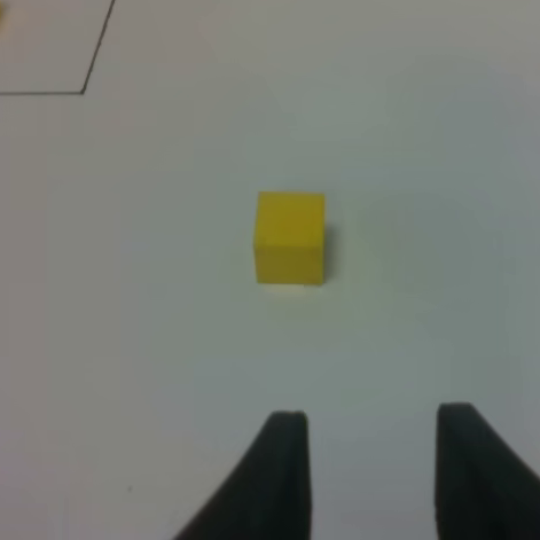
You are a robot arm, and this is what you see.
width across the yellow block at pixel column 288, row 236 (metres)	0.04
